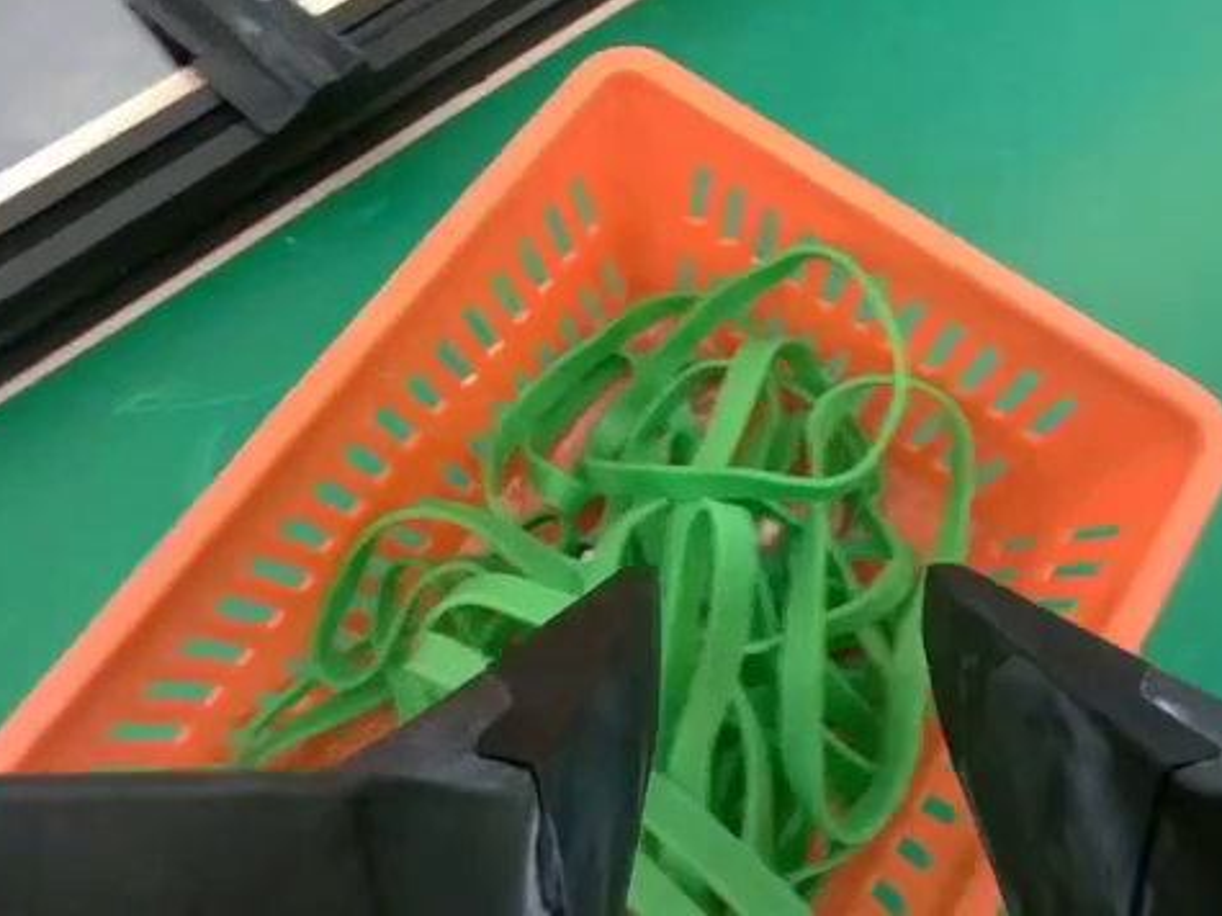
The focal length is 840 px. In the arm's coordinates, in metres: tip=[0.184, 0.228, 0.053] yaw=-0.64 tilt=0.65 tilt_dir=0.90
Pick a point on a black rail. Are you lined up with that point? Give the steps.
Black rail: at (325, 45)
Where the gripper would land if it went straight down: (776, 626)
Gap right in the picture ≈ -0.091 m
Gap up in the picture ≈ 0.123 m
Picture right, in the arm's axes = (cos(yaw), sin(yaw)) = (cos(-0.64), sin(-0.64)) = (0.802, -0.597)
Picture up, in the arm's axes = (-sin(yaw), cos(yaw)) = (0.597, 0.802)
Move = gap right · picture right + gap up · picture up = -0.091 · (0.802, -0.597) + 0.123 · (0.597, 0.802) = (0.000, 0.153) m
New position = tip + move = (0.184, 0.228) + (0.000, 0.153) = (0.184, 0.381) m
Length of the move = √(0.000² + 0.153²) = 0.153 m
Lined up (within 0.02 m)? 0.153 ≥ 0.02, so no
